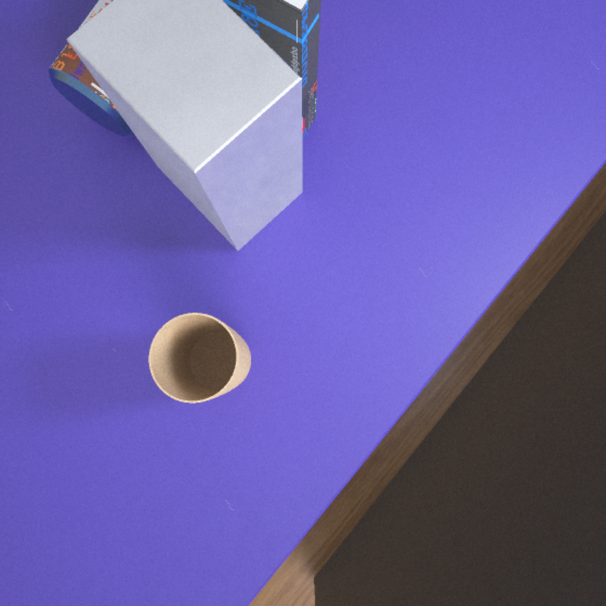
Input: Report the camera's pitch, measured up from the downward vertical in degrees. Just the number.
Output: 8
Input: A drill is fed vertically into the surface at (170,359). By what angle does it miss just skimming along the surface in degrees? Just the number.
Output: 1
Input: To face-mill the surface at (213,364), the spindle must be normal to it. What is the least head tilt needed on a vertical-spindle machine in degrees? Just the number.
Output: 0
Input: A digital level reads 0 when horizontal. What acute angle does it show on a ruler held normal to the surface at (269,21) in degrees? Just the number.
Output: 0
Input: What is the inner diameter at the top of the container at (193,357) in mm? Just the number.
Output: 48
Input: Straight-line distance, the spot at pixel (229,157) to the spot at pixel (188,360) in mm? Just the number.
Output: 170
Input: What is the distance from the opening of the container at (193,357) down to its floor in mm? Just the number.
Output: 87
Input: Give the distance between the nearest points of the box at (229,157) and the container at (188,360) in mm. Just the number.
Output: 58
